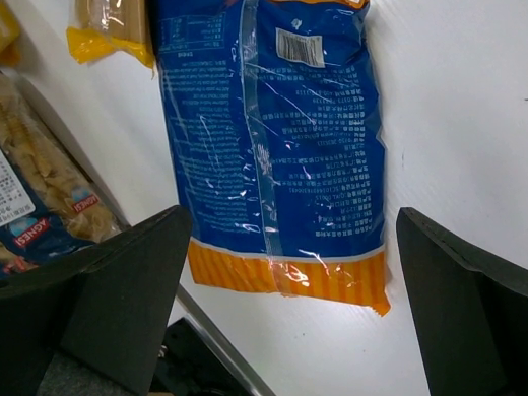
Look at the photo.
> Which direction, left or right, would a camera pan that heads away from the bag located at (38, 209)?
right
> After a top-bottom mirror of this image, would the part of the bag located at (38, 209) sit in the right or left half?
left
